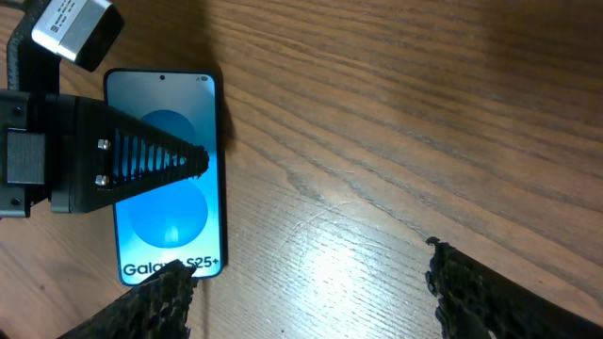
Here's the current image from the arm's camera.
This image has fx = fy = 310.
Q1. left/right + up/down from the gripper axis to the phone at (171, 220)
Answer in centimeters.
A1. You'd move 9.6 cm left and 6.0 cm down.

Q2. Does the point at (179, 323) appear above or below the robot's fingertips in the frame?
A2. In the frame, the point at (179, 323) is below the robot's fingertips.

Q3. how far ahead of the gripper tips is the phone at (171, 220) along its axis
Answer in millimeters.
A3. About 119 mm, forward only.

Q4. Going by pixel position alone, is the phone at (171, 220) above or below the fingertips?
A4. The phone at (171, 220) appears above the fingertips in the image.

